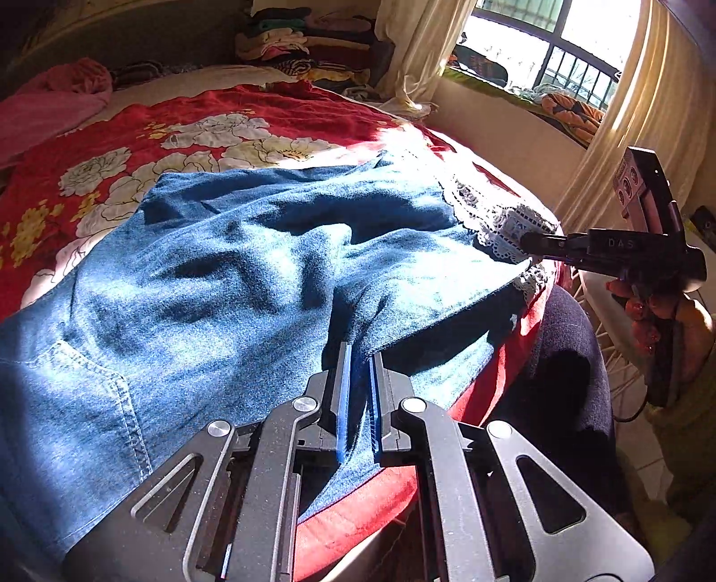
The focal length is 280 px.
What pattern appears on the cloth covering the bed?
The cloth is printed with large flowers.

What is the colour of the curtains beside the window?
Cream or off-white.

Depth estimate for the point at column 561, row 347, please. Answer in metres.
0.195 metres

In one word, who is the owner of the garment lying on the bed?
Unknown; the photo cannot show this.

Looking at this photo, what's the depth of the pants at column 233, row 268, in metres?
0.132 metres

what's the real distance the point at column 238, row 194 to the pants at column 233, row 268
Answer in metres.
0.074 metres

i need the depth for the point at column 349, row 116
Answer in metres.
0.395 metres

